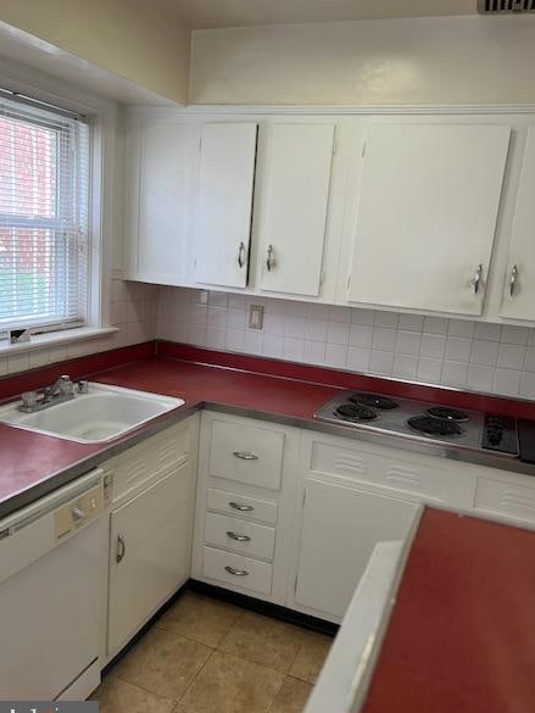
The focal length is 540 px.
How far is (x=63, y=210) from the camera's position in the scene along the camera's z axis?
7.75 ft

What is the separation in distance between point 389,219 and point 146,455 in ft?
4.28

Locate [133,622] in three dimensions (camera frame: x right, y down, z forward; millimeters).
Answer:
(-504, 999, 2044)

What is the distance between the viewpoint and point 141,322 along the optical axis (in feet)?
9.37

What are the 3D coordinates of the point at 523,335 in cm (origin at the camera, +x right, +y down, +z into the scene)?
(109, -9, 232)

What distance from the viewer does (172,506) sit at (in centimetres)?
221

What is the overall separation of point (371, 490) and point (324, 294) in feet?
2.72

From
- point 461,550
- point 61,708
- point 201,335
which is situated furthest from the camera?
point 201,335

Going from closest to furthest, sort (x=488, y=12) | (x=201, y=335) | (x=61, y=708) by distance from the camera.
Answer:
1. (x=61, y=708)
2. (x=488, y=12)
3. (x=201, y=335)

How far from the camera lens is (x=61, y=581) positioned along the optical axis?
1593 millimetres

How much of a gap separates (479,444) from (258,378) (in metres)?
1.10

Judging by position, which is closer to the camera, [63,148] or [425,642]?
[425,642]

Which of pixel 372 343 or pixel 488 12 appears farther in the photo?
pixel 372 343

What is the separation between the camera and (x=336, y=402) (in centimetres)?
237

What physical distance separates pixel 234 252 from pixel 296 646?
1678 mm

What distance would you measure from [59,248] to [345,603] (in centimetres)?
194

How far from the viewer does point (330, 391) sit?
2556 millimetres

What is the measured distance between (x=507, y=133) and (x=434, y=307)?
68cm

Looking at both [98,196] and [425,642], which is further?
[98,196]

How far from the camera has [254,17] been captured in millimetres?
2196

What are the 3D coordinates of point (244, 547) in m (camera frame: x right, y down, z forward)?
(-0.10, 0.83, 2.36)

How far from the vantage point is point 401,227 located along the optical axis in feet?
7.03

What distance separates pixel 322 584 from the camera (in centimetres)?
224
